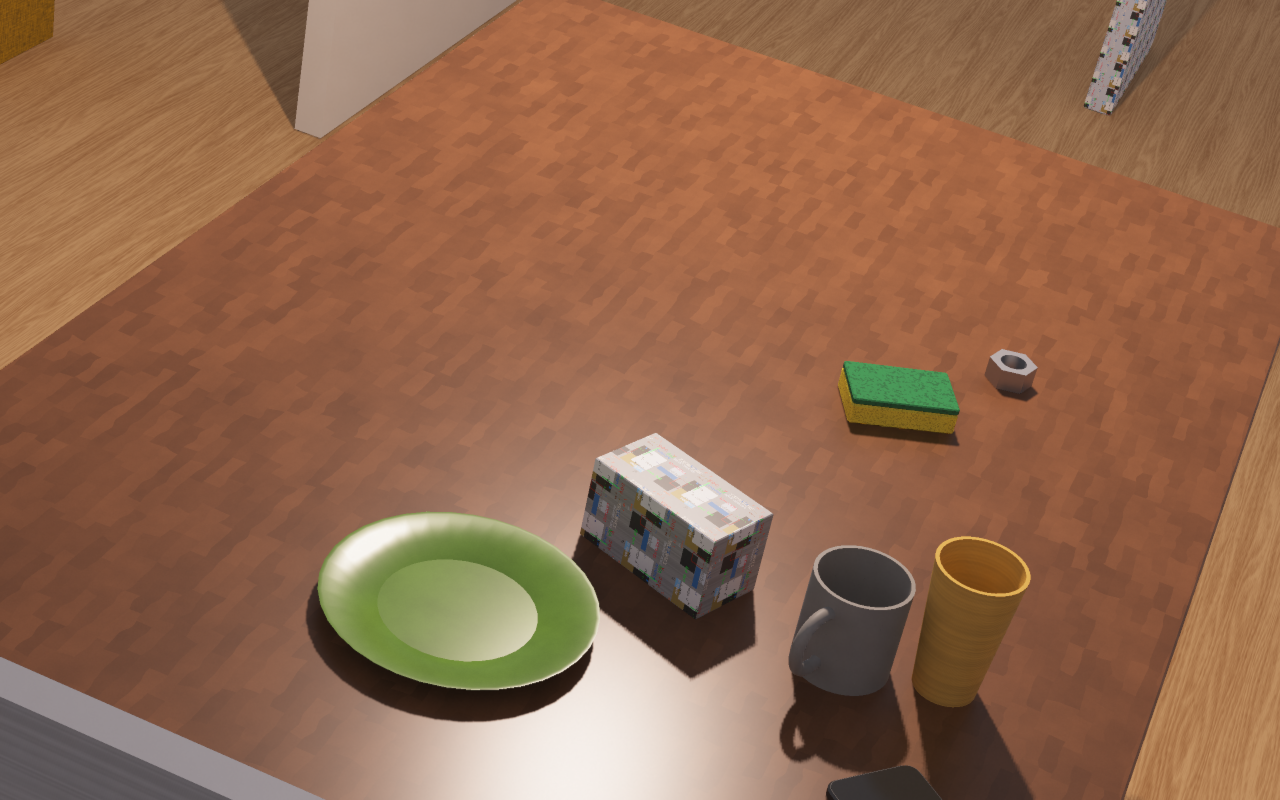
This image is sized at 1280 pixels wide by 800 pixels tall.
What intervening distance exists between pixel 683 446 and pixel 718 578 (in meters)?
0.223

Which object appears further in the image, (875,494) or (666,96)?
(666,96)

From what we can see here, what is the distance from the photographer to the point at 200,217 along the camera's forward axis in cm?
378.5

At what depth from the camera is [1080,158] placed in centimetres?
464.4

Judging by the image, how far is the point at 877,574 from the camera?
1.667 metres

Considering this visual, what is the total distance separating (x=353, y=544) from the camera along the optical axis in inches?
65.39

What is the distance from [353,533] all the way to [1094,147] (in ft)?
10.848

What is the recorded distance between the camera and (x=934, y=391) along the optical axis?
6.485 ft

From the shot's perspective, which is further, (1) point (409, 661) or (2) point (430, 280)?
(2) point (430, 280)

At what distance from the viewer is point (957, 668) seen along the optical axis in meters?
1.628

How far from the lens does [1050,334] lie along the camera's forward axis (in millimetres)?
2159

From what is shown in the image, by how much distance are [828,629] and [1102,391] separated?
0.577 metres

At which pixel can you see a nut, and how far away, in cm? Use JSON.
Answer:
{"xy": [1010, 371], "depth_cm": 204.3}

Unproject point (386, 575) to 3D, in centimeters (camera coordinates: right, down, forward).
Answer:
(-18.5, 12.8, 165.3)

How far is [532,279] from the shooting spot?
2.066 meters

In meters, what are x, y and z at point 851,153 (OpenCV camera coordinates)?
(0.226, -0.264, 2.418)

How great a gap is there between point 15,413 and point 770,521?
0.588m

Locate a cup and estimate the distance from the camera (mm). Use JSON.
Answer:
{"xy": [966, 617], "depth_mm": 1599}
